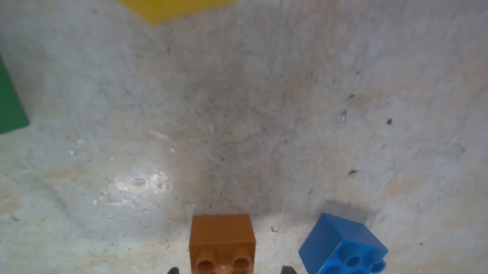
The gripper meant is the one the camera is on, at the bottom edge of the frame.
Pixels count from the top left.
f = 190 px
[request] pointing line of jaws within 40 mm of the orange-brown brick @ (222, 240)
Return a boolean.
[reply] true
